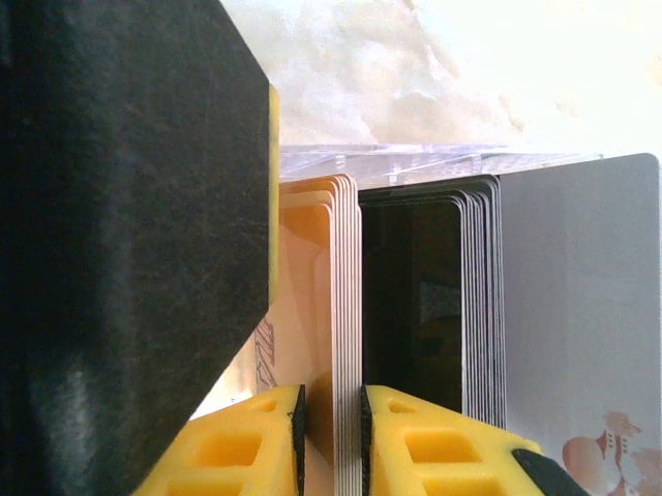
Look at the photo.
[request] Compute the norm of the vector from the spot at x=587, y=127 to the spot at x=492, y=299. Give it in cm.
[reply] 13.8 centimeters
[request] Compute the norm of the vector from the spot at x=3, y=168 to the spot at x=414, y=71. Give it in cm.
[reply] 15.0 centimeters
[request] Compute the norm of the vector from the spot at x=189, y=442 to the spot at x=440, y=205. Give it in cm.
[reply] 6.7 centimeters
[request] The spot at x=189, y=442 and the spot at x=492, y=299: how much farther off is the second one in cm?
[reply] 2.7 centimeters
